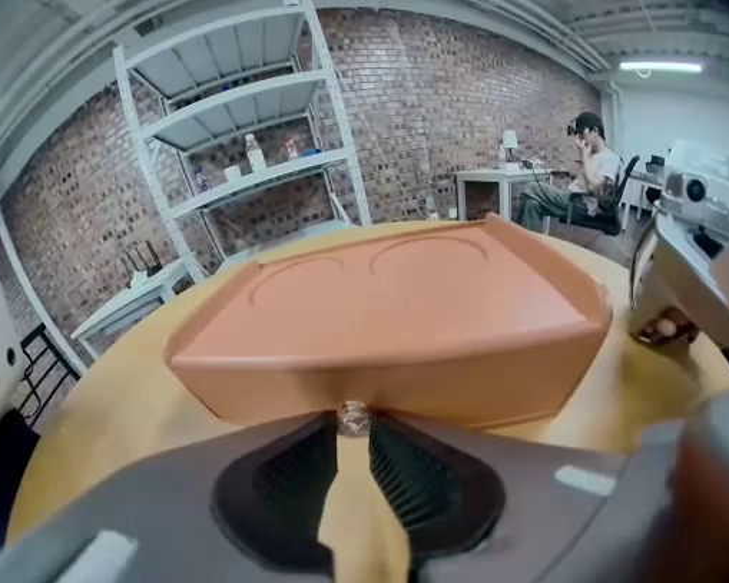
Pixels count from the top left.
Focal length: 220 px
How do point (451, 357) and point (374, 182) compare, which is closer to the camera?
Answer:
Point (451, 357).
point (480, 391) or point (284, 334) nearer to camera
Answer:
Point (480, 391).
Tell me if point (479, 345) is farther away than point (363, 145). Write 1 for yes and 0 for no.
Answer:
0
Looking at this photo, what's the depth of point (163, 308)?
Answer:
~44.0 cm.
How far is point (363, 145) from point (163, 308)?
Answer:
~170.8 cm.
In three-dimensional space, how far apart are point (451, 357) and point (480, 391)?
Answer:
~3.0 cm.
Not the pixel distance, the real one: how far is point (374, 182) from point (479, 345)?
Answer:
~184.9 cm.
